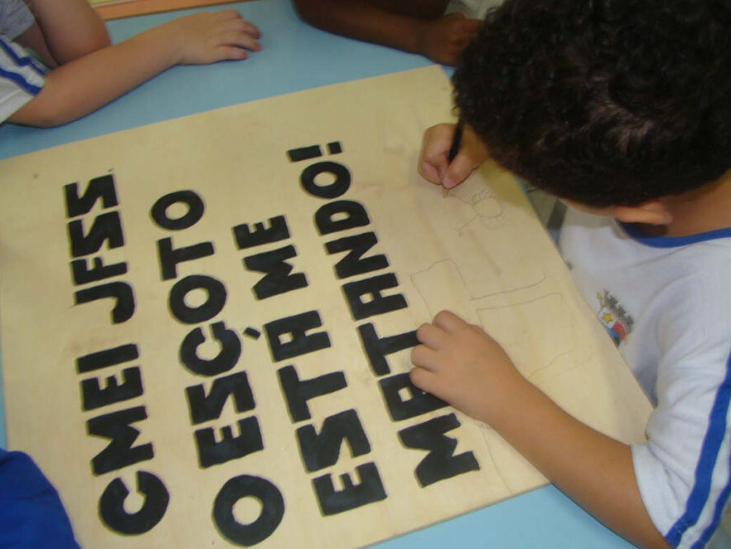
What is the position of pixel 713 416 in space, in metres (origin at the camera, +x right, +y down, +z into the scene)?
(0.31, 0.13, 0.52)

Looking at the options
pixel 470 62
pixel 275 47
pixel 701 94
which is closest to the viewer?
pixel 701 94

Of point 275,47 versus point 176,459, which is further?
point 275,47

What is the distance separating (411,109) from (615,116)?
416 millimetres

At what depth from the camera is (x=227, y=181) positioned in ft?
2.49

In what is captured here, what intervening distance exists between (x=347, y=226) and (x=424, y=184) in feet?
0.39

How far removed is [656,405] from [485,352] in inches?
7.8

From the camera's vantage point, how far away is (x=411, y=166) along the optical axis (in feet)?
2.54

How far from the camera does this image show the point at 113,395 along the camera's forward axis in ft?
1.99

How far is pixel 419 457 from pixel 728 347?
308 mm

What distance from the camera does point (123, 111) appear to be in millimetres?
841

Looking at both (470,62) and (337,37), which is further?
(337,37)

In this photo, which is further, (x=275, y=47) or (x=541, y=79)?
(x=275, y=47)

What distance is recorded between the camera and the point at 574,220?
0.81m

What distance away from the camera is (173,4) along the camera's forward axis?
96cm

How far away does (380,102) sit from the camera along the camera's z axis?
834 millimetres

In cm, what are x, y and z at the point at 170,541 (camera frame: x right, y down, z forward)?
(-17, 24, 53)

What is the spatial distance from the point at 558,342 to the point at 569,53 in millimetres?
316

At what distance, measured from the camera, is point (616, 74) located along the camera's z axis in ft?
1.43

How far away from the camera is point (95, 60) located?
33.5 inches

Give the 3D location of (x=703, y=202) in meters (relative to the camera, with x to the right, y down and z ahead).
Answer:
(0.35, -0.08, 0.61)

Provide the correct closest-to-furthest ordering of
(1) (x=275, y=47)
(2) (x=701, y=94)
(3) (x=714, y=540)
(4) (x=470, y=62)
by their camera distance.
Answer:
(2) (x=701, y=94) → (4) (x=470, y=62) → (3) (x=714, y=540) → (1) (x=275, y=47)

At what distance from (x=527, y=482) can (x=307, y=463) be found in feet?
0.70
